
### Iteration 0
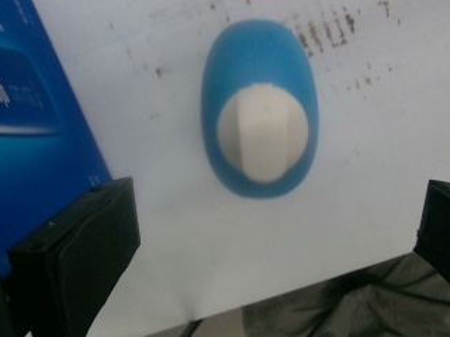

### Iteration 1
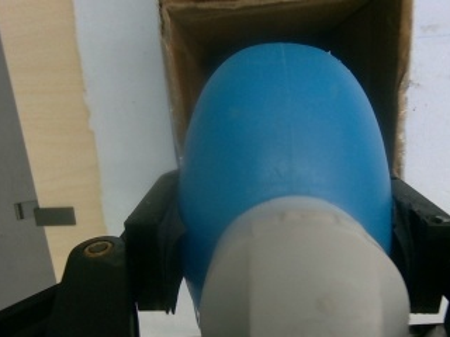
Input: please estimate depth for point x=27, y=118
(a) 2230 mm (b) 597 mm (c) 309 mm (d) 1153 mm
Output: (c)
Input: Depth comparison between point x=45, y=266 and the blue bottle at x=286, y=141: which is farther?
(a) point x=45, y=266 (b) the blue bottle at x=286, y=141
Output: (a)
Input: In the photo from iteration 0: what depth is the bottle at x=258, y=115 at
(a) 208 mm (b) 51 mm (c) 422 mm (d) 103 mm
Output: (d)
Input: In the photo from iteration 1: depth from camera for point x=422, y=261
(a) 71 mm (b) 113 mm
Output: (a)
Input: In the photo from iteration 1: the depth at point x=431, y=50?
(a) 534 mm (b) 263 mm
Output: (b)
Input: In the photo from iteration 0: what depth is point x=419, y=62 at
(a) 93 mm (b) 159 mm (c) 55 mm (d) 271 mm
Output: (d)
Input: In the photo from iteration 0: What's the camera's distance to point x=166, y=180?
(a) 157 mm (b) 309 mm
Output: (b)
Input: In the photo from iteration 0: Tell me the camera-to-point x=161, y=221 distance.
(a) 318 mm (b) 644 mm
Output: (a)
